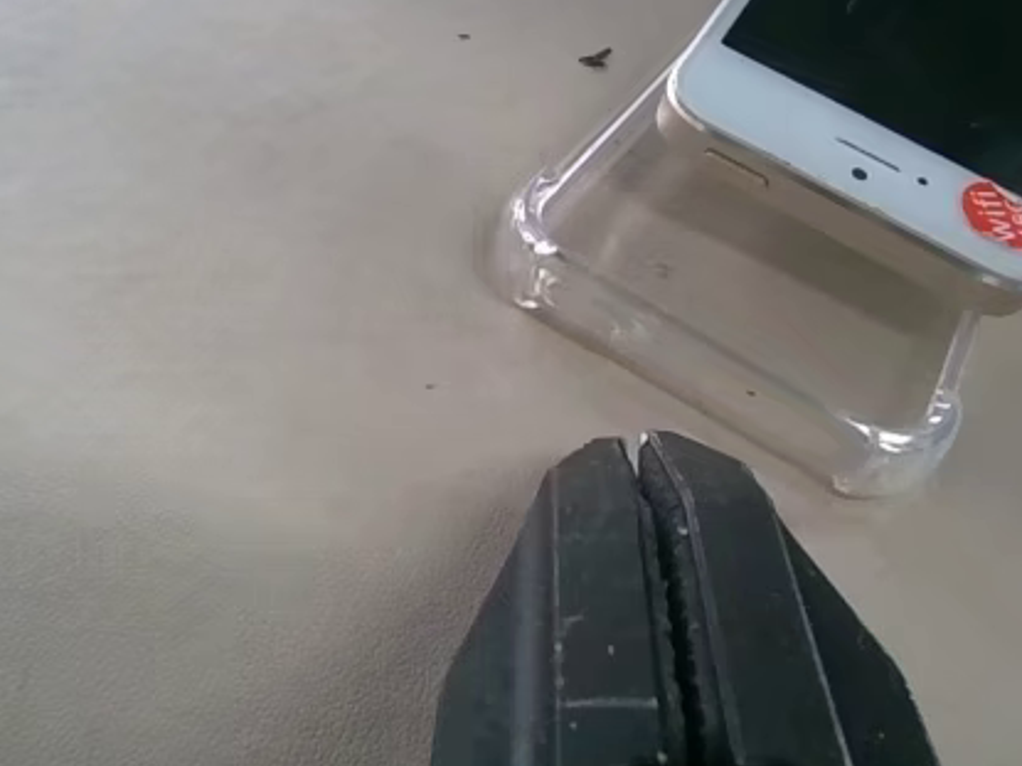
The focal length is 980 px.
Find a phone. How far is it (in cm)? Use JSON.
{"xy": [897, 77], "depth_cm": 13.7}
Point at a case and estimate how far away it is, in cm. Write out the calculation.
Position in the image: (821, 353)
Endpoints: (562, 166), (936, 459)
Span in the image = sqrt((936 - 562)^2 + (459 - 166)^2) = 475 px
Actual span ≈ 6.2 cm
Depth = focal length * actual span / span in the image = 980 * 6.2 / 475 = 12.8 cm
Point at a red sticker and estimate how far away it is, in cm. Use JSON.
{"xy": [1001, 217], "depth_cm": 12.5}
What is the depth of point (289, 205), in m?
0.12
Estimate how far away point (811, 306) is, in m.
0.13
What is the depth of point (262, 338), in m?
0.11
